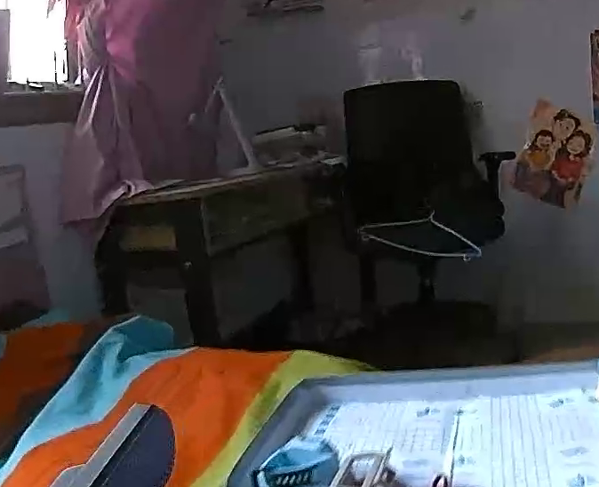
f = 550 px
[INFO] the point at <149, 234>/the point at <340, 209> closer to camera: The point at <149, 234>.
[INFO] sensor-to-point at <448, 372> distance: 0.59m.
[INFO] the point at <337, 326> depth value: 2.19m.
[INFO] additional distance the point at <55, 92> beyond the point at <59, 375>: 0.36m.
